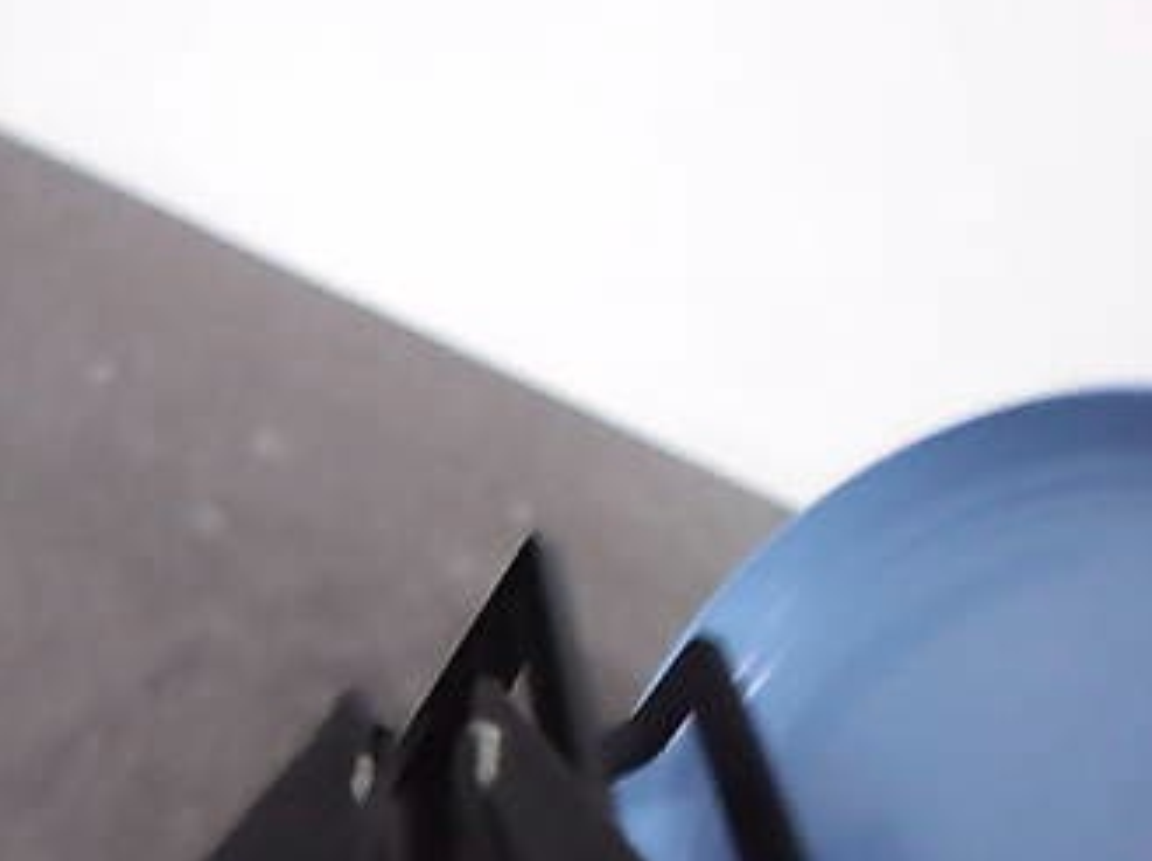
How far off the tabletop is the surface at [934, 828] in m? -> approximately 0.079 metres
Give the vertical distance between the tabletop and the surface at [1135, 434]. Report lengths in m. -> approximately 0.175 metres
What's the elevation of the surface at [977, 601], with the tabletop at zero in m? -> approximately 0.116 metres
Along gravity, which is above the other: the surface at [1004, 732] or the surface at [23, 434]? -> the surface at [1004, 732]
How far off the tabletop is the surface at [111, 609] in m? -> approximately 0.000 metres
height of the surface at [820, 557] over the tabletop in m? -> approximately 0.097 metres
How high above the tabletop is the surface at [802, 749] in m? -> approximately 0.060 metres
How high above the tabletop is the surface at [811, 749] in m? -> approximately 0.062 metres
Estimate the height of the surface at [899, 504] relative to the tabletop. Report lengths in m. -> approximately 0.122 metres
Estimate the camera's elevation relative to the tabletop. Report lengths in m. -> approximately 0.234 metres
